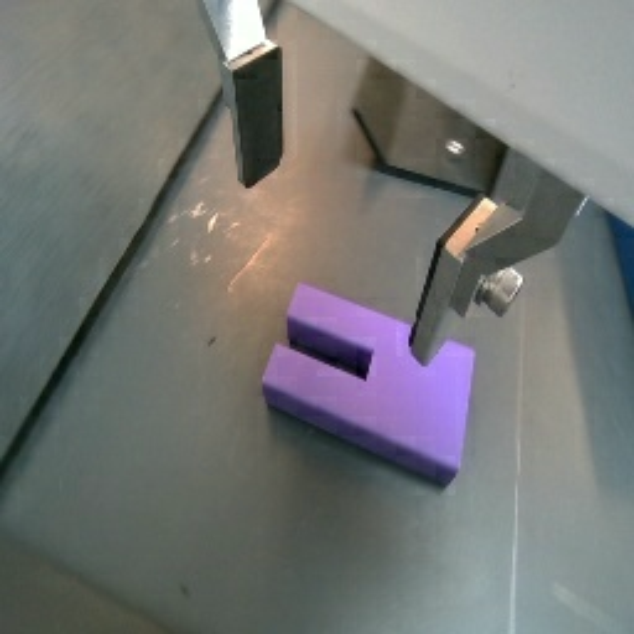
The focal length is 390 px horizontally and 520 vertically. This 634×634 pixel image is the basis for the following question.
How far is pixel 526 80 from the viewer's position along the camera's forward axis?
2.38 inches

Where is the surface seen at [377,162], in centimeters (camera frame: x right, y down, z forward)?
(5.2, -9.0, 29.6)

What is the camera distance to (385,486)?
19.5 centimetres

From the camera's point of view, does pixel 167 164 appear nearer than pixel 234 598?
No

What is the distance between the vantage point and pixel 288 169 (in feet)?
0.964

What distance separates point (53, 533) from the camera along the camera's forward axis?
188mm

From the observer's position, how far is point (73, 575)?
180 mm

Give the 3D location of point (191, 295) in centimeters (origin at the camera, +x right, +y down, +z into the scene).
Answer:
(-7.5, -1.1, 24.7)

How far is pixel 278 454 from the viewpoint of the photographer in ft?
0.667

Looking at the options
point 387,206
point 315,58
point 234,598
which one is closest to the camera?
point 234,598

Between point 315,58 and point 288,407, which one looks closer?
point 288,407

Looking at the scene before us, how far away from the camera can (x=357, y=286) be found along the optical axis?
247 mm

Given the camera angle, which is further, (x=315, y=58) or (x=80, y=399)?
(x=315, y=58)

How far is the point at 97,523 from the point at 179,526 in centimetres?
4.1

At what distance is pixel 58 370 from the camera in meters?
0.226

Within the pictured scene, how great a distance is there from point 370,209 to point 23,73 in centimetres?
22.3

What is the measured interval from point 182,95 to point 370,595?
0.284m

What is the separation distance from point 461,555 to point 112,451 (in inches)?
7.12

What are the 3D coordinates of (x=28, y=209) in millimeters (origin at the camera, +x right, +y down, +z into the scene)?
(-160, -47, 218)

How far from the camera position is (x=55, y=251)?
22.4 centimetres

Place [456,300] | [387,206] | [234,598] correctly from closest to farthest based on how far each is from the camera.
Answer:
[456,300] < [234,598] < [387,206]

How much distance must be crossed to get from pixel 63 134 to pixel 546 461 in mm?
310

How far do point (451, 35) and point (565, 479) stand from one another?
19.3 cm
